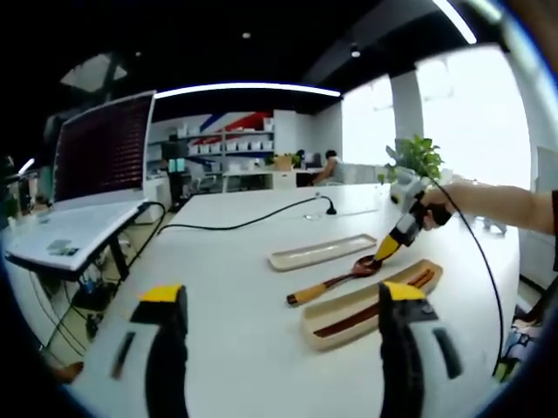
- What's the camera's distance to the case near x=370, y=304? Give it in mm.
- 195 mm
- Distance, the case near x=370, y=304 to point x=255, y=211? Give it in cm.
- 52.3 cm
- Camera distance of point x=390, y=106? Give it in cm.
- 256.1 cm
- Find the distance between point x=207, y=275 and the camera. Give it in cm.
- 26.8 cm
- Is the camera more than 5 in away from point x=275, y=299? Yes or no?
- Yes
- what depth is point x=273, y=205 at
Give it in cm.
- 71.8 cm
